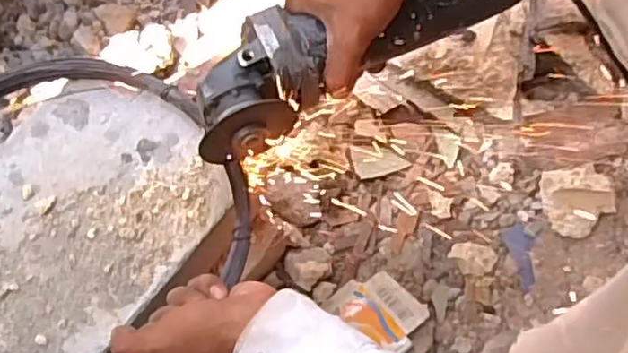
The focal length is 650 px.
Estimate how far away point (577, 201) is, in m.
0.636
